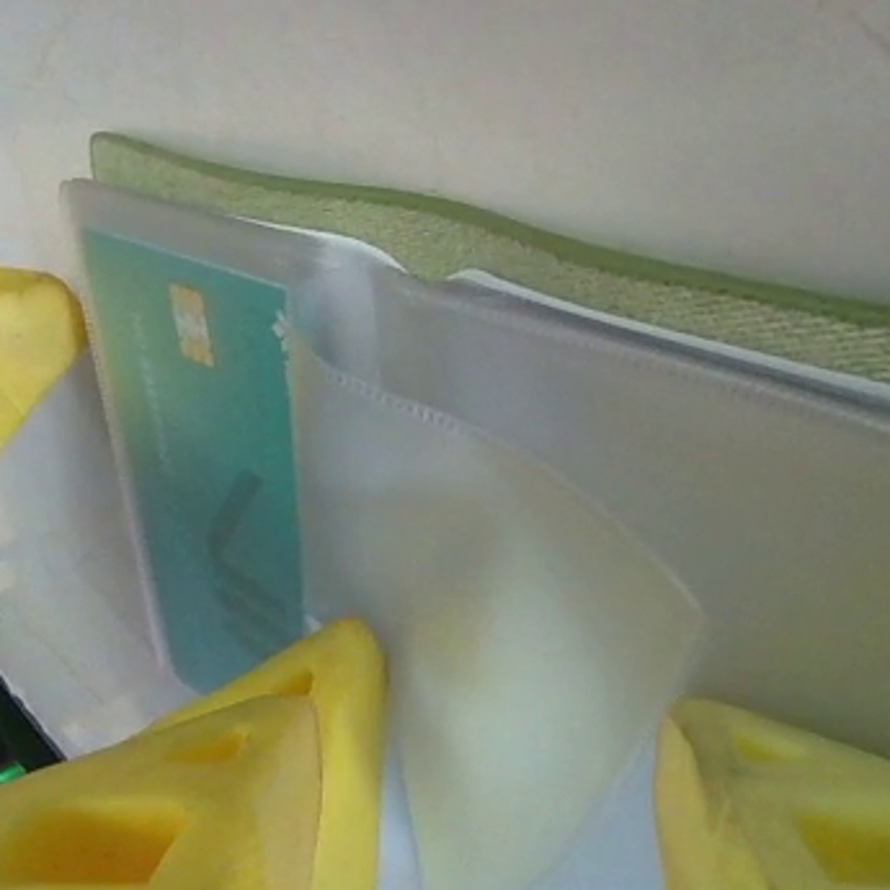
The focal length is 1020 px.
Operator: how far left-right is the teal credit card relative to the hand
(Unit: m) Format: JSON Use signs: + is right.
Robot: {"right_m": -0.041}
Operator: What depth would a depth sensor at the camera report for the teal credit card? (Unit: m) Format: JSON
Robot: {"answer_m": 0.140}
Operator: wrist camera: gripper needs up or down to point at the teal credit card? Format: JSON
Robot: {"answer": "up"}
